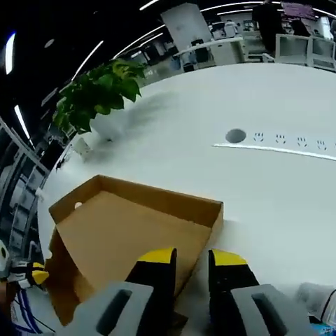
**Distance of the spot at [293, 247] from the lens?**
108 mm.

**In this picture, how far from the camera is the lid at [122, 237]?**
183 mm.

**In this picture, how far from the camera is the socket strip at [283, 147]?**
195 mm.

